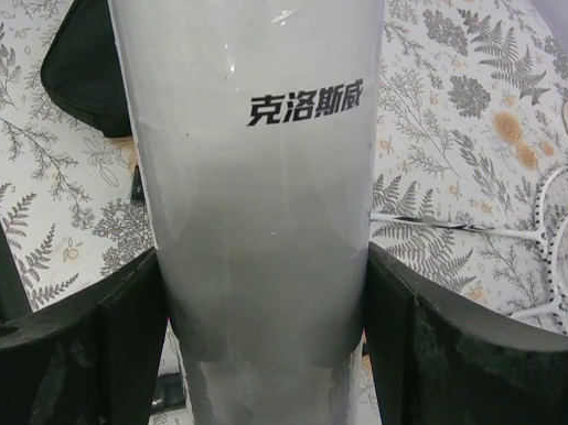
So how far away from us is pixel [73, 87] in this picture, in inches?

13.4 in

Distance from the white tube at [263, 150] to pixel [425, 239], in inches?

14.8 in

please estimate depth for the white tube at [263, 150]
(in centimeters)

8.2 cm

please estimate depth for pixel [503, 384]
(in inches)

2.3 in

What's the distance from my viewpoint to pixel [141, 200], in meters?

0.348 m

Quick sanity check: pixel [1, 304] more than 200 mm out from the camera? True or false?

true

